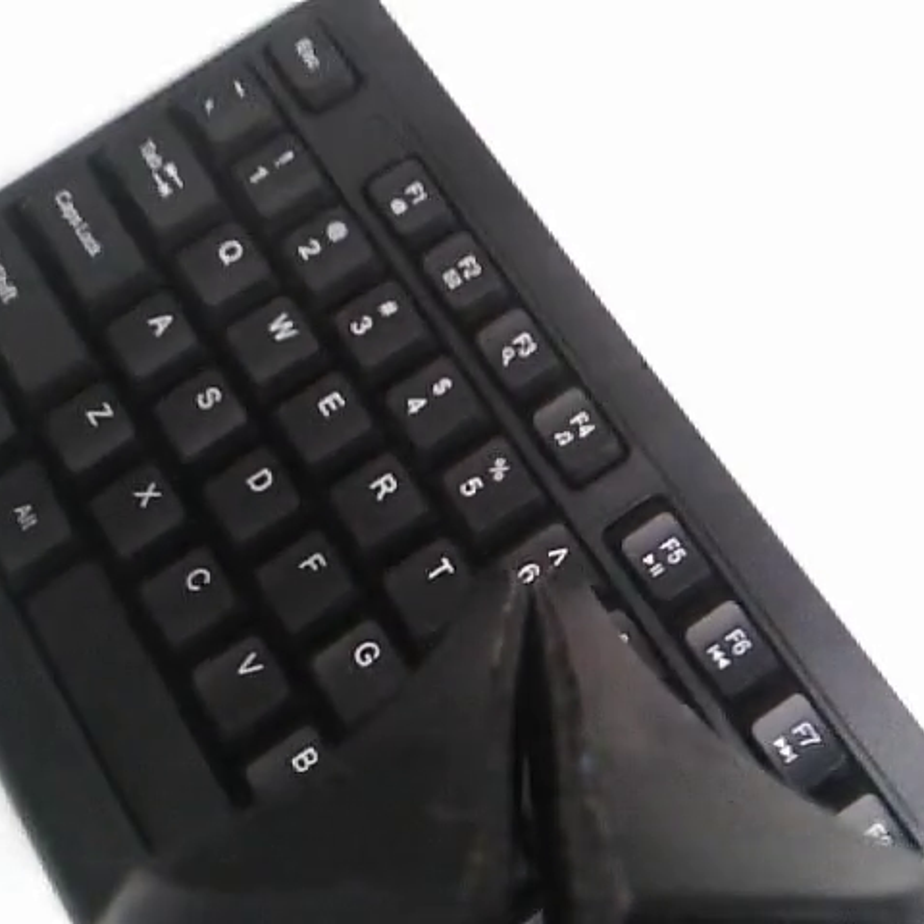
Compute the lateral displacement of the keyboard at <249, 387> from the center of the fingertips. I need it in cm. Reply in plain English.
Roughly 5.1 cm left.
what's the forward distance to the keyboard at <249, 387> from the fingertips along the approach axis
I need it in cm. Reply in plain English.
7.1 cm along the approach axis.
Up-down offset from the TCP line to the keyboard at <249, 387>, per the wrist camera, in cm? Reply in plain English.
1.7 cm up relative to the gripper axis.
